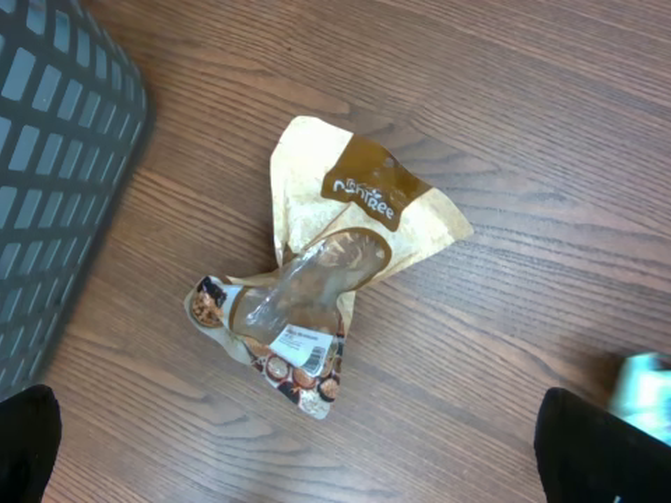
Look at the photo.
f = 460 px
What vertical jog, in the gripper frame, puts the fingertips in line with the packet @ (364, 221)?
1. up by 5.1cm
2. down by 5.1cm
2
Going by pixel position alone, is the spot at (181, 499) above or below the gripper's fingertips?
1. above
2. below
2
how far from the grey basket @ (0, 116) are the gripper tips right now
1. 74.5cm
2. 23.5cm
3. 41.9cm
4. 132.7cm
2
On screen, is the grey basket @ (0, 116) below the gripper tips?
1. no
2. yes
1
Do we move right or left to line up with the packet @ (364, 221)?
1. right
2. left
1
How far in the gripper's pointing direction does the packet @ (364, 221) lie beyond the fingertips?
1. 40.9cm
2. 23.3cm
2
